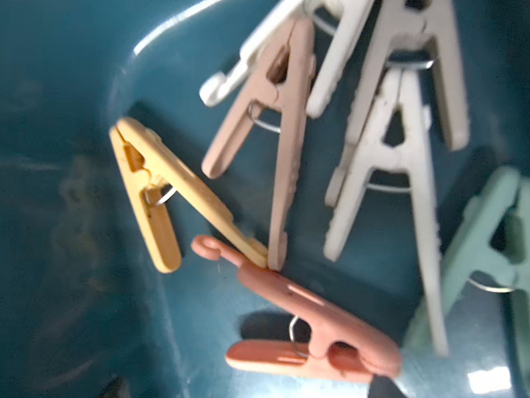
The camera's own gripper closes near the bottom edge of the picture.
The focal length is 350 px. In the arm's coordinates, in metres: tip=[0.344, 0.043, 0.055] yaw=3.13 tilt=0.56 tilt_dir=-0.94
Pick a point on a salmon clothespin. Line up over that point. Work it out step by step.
Salmon clothespin: pixel (313, 342)
Going straight down, the gripper lands at: (274, 348)
Error right in the image ≈ 0.014 m
Error up in the image ≈ 0.006 m
Image right, in the arm's axes = (cos(yaw), sin(yaw)) = (cos(3.13), sin(3.13)) = (-1.000, 0.012)
Image up, in the arm's axes = (-sin(yaw), cos(yaw)) = (-0.012, -1.000)
Move = error right × image right + error up × image up = 0.014 × (-1.000, 0.012) + 0.006 × (-0.012, -1.000) = (-0.014, -0.006) m
Target = tip + move = (0.344, 0.043) + (-0.014, -0.006) = (0.330, 0.037) m
Length of the move = √((-0.014)² + (-0.006)²) = 0.015 m
Lined up already (within 0.02 m)? 0.015 < 0.02, so yes
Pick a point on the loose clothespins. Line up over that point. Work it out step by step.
Loose clothespins: pixel (384, 111)
Going straight down, the gripper lands at: (274, 348)
Error right in the image ≈ 0.034 m
Error up in the image ≈ 0.075 m
Image right, in the arm's axes = (cos(yaw), sin(yaw)) = (cos(3.13), sin(3.13)) = (-1.000, 0.012)
Image up, in the arm's axes = (-sin(yaw), cos(yaw)) = (-0.012, -1.000)
Move = error right × image right + error up × image up = 0.034 × (-1.000, 0.012) + 0.075 × (-0.012, -1.000) = (-0.035, -0.075) m
Target = tip + move = (0.344, 0.043) + (-0.035, -0.075) = (0.309, -0.032) m
Length of the move = √((-0.035)² + (-0.075)²) = 0.083 m
Lined up already (within 0.02 m)? 0.083 ≥ 0.02, so no
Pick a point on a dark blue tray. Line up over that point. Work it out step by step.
Dark blue tray: pixel (29, 111)
Going straight down, the gripper lands at: (274, 348)
Error right in the image ≈ -0.080 m
Error up in the image ≈ 0.078 m
Image right, in the arm's axes = (cos(yaw), sin(yaw)) = (cos(3.13), sin(3.13)) = (-1.000, 0.012)
Image up, in the arm's axes = (-sin(yaw), cos(yaw)) = (-0.012, -1.000)
Move = error right × image right + error up × image up = -0.080 × (-1.000, 0.012) + 0.078 × (-0.012, -1.000) = (0.079, -0.079) m
Target = tip + move = (0.344, 0.043) + (0.079, -0.079) = (0.423, -0.036) m
Length of the move = √(0.079² + (-0.079)²) = 0.112 m
Lined up already (within 0.02 m)? 0.112 ≥ 0.02, so no
